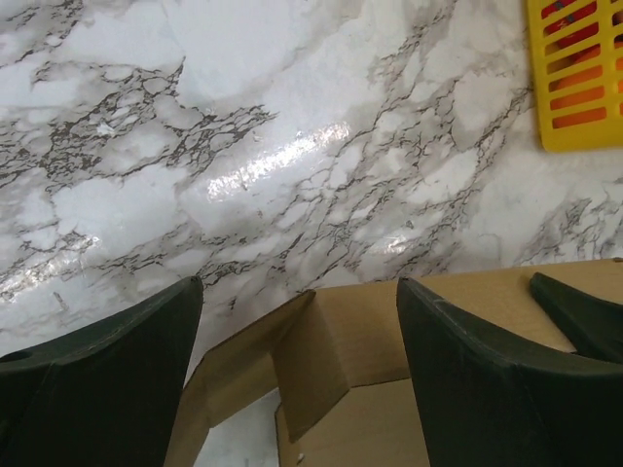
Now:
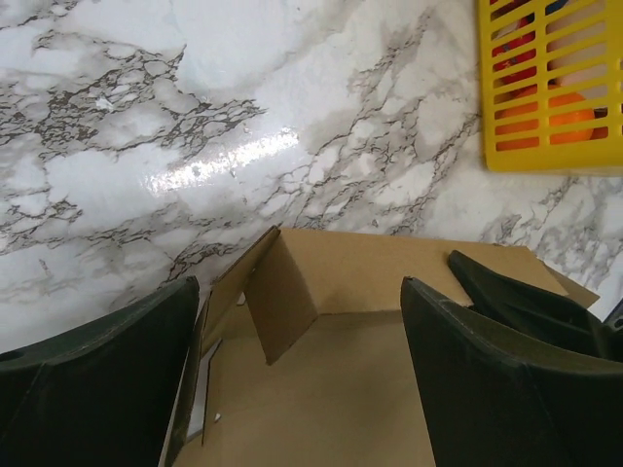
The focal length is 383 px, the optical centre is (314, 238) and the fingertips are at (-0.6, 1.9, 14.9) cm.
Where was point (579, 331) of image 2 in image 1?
out of view
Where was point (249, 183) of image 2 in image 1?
[264, 194]
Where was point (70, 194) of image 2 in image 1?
[79, 224]
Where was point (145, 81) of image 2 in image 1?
[145, 100]
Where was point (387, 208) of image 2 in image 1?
[424, 207]
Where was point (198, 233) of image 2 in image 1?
[212, 253]
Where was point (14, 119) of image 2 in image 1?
[19, 156]
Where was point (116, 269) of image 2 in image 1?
[130, 296]
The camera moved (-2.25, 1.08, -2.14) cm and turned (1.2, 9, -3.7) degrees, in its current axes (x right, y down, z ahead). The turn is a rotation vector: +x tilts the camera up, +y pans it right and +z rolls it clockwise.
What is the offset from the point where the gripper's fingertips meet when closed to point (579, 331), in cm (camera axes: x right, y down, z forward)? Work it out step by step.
Same point in image 1: out of view, so can't triangulate
Depth by eye ≈ 19.7 cm
Right of the camera ≈ 13.9 cm
Down from the camera ≈ 4.9 cm
Offset = (right, down, depth) − fingertips = (13.9, 4.9, 19.7) − (-0.6, 1.9, 14.9) = (14.5, 3.0, 4.8) cm
Would closing now pinch that exact spot? no
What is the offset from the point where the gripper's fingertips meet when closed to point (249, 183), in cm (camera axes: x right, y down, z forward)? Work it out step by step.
Same point in image 1: (264, 194)
Lens distortion: small
Without the rotation = (264, 194) rotated by (-1.2, -9, 3.7) degrees = (204, 196)
Parallax in x = 204 − 249 = -45 px
Pixels from centre = 204 − 314 = -110 px
Depth = (focal length × move right − pixels from centre × move ahead) ÷ parallax = (383 × (-2.25) − (-110) × (-2.14)) ÷ (-45) = (-861.75 − 235.4) ÷ (-45) = -1097.15 ÷ (-45) = 24.4 cm
Right of the camera = (x − centre x) × depth ÷ focal length = (249 − 314) × 24.4 ÷ 383 = -4.1 cm
Down from the camera = (y − centre y) × depth ÷ focal length = (183 − 238) × 24.4 ÷ 383 = -3.5 cm
Offset = (right, down, depth) − fingertips = (-4.1, -3.5, 24.4) − (-0.6, 1.9, 14.9) = (-3.5, -5.4, 9.5) cm
Would closing now pinch that exact spot? no
